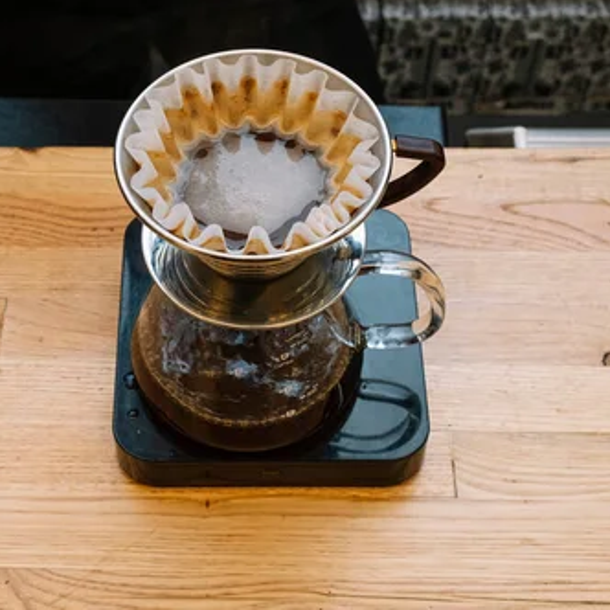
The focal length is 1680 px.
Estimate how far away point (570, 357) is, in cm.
84.7
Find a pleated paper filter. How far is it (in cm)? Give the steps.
Location: (252, 155)
Edges: (125, 149), (379, 160)
Apparent size = sqrt((379 - 125)^2 + (160 - 149)^2) = 254 px
Actual size ≈ 11.1 cm
Distance from the camera = focal length * actual size / apparent size = 1680 * 11.1 / 254 = 73.4 cm
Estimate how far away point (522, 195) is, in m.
0.910
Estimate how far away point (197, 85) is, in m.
0.736
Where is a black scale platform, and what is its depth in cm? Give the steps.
Location: (346, 436)
Edges: (114, 425), (423, 381)
Apparent size = sqrt((423 - 114)^2 + (425 - 381)^2) = 312 px
Actual size ≈ 14.9 cm
Distance from the camera = focal length * actual size / apparent size = 1680 * 14.9 / 312 = 80.2 cm
